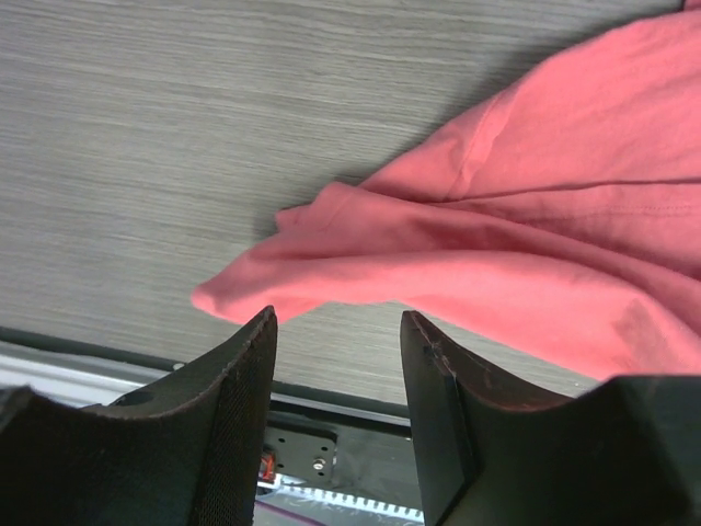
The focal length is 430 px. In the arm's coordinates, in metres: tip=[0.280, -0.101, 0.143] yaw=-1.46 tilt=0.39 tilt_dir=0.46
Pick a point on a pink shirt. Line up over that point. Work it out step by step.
Pink shirt: pixel (539, 225)
Spot straight below the gripper: (370, 201)
Offset right in the picture ≈ 0.102 m
Offset up in the picture ≈ -0.016 m
Picture right, in the arm's axes = (cos(yaw), sin(yaw)) = (cos(-1.46), sin(-1.46)) = (0.111, -0.994)
Picture up, in the arm's axes = (-sin(yaw), cos(yaw)) = (0.994, 0.111)
Move = offset right × picture right + offset up × picture up = 0.102 × (0.111, -0.994) + (-0.016) × (0.994, 0.111) = (-0.005, -0.103) m
New position = tip + move = (0.280, -0.101) + (-0.005, -0.103) = (0.275, -0.204) m
Distance to move = √((-0.005)² + (-0.103)²) = 0.103 m
Lined up before moving (within 0.02 m)? 0.103 ≥ 0.02, so no
